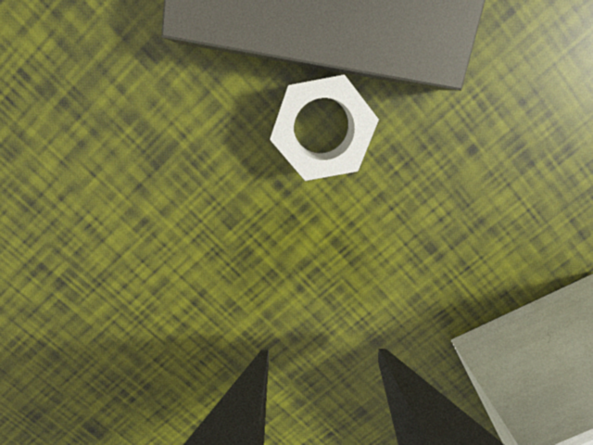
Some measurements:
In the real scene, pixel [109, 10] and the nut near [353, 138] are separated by 3.0 inches, point to point.
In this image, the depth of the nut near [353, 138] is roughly 4.7 inches.
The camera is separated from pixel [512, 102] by 5.1 inches.
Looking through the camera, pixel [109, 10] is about 4.8 inches away.
